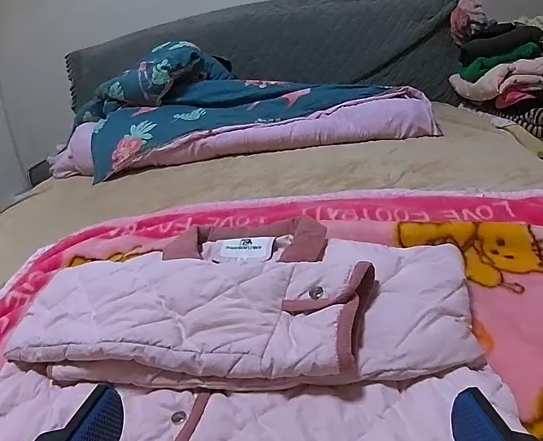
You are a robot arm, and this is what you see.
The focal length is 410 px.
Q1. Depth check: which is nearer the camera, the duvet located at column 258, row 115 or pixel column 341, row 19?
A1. The duvet located at column 258, row 115 is closer.

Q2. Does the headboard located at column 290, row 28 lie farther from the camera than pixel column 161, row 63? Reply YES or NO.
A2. YES.

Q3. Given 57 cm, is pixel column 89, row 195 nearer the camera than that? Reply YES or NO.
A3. NO.

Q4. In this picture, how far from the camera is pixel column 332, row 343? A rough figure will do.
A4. 31 cm, roughly.

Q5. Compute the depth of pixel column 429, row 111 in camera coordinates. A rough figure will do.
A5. Around 124 cm.

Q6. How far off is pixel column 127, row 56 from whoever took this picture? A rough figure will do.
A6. About 204 cm.

